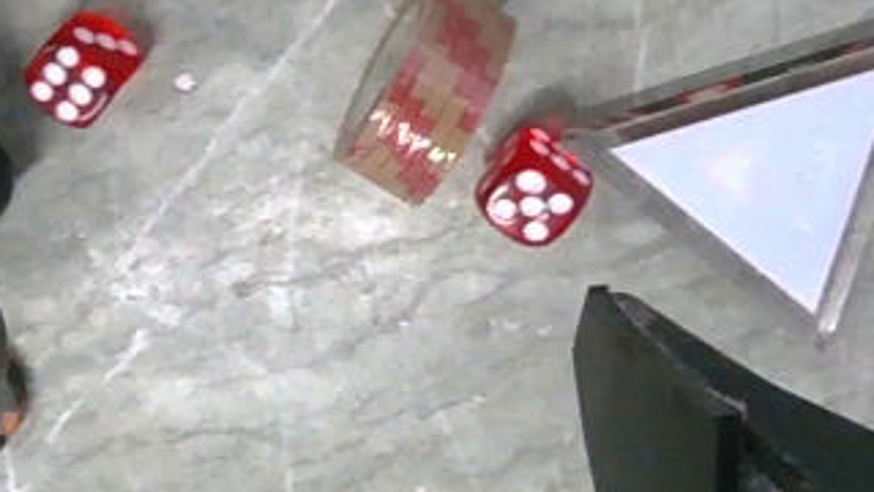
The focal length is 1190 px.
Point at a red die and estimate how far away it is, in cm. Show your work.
Position in the image: (83, 64)
Edge pixels: (46, 111), (119, 23)
Apparent size = sqrt((119 - 46)**2 + (111 - 23)**2) = 114 px
Real size ~ 2.4 cm
Depth = focal length * real size / apparent size = 1190 * 2.4 / 114 = 25.1 cm
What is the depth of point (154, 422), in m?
0.295
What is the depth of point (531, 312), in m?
0.262
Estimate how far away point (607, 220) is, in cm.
24.9
